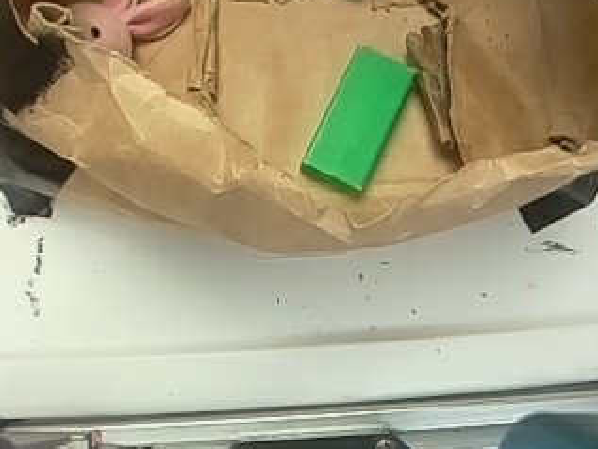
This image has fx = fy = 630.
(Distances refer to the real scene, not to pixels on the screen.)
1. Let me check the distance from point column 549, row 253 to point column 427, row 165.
7.0 cm.
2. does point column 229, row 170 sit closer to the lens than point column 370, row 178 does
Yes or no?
Yes.
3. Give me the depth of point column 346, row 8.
30.6 cm.
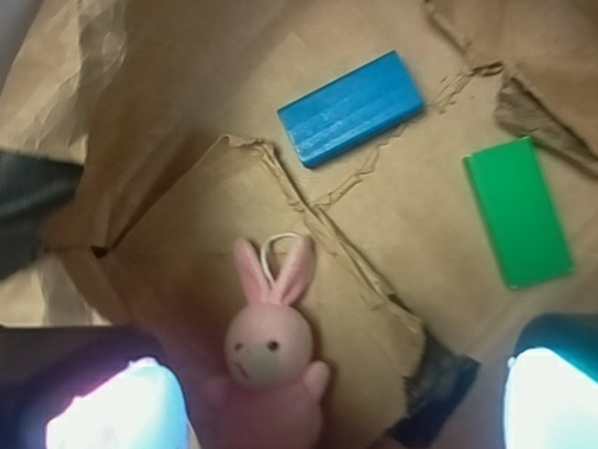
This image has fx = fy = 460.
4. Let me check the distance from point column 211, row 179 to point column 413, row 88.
10.6 cm.
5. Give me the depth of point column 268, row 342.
19.6 cm.
